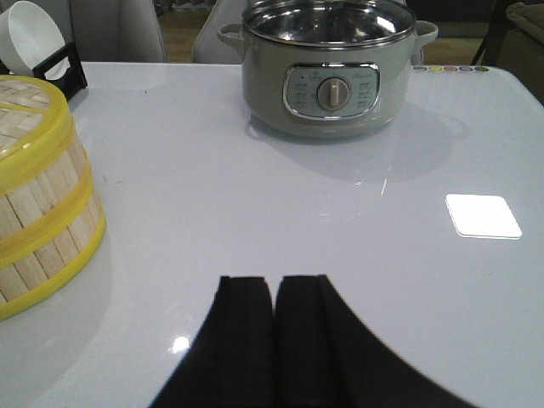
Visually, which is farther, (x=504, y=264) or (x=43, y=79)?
(x=43, y=79)

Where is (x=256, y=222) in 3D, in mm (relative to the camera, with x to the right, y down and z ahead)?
(-14, 31, 463)

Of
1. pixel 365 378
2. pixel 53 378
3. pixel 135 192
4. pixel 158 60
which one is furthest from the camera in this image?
pixel 158 60

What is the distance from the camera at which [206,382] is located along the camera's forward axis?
7.3 cm

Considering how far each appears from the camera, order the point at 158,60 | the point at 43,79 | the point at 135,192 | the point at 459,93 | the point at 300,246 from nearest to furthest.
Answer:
the point at 300,246 → the point at 135,192 → the point at 43,79 → the point at 459,93 → the point at 158,60

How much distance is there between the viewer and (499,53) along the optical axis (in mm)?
1607

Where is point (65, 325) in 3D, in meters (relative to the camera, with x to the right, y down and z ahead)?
(-0.178, 0.114, 0.368)

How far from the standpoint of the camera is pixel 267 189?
511 mm

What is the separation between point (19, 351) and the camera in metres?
0.35

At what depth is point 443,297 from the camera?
1.237 feet

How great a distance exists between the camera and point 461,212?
1.544ft

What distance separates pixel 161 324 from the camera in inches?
14.41

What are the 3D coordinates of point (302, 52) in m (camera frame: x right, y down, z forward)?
(0.040, -0.172, 0.509)

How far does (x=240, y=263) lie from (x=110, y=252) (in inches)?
5.41

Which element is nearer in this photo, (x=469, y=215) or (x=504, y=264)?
(x=504, y=264)

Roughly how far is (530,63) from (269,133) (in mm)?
1194

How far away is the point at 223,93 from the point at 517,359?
57.8 centimetres

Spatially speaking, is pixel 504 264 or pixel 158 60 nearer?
pixel 504 264

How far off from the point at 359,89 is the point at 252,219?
214mm

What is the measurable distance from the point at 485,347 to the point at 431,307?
5.0 centimetres

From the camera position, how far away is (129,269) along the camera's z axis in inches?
16.41

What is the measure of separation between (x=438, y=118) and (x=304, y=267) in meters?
0.38

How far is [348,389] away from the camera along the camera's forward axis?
71 mm
